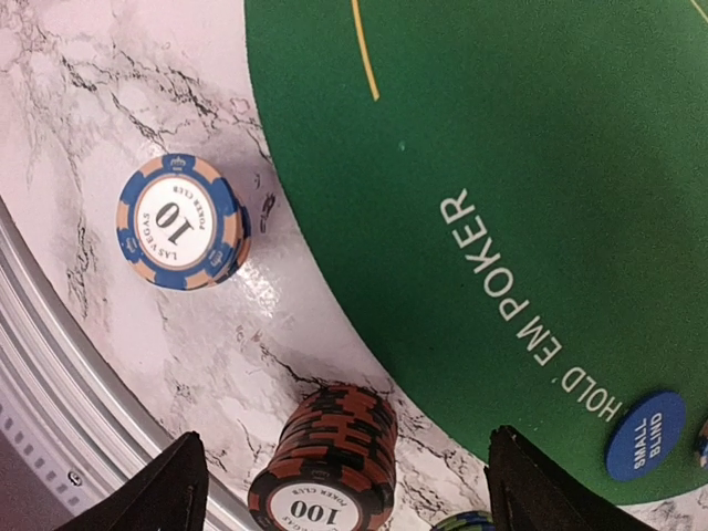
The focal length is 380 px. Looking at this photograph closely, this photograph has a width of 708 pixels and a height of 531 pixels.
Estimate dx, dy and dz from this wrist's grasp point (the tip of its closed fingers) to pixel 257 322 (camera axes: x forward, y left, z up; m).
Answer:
(0.036, 0.032, 0.031)

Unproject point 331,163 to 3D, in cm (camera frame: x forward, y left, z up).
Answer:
(11.6, 0.4, 3.1)

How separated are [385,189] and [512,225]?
0.142 feet

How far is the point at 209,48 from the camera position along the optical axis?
0.113 meters

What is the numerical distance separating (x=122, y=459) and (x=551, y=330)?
0.202 metres

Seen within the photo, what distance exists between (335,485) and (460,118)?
11.3cm

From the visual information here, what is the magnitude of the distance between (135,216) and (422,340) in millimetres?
99

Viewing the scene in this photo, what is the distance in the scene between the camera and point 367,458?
96 mm

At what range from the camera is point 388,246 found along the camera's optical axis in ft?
0.392

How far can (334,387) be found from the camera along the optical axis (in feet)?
0.427

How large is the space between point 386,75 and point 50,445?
250 mm

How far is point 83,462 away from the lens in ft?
0.510

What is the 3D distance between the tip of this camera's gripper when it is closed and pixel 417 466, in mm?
60

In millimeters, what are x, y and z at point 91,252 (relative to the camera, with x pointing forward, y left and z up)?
(130, 102, 4)

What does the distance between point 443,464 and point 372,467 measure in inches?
2.31

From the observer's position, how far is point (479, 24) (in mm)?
104

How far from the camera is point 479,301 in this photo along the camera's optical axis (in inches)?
4.75

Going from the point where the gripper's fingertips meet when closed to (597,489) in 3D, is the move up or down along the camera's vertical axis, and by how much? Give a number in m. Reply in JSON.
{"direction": "down", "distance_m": 0.057}

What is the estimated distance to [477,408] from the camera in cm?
12.8

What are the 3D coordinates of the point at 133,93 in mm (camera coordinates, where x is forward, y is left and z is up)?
(118, 79, 63)

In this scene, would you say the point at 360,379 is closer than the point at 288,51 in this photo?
No

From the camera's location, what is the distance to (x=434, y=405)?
12.9cm

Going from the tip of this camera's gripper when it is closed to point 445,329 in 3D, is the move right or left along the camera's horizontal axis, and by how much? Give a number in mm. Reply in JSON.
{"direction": "right", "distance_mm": 32}
